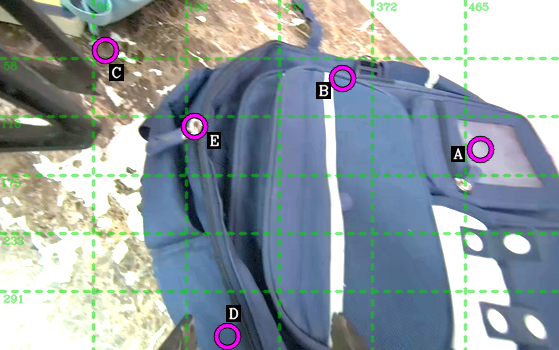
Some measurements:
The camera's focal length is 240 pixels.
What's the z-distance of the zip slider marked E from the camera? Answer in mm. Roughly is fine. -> 152 millimeters.
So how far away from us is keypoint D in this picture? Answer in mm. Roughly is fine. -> 141 millimeters.
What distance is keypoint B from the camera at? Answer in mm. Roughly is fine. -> 263 millimeters.
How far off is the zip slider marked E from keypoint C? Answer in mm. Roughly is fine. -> 184 millimeters.
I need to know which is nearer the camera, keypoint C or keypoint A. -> Keypoint C.
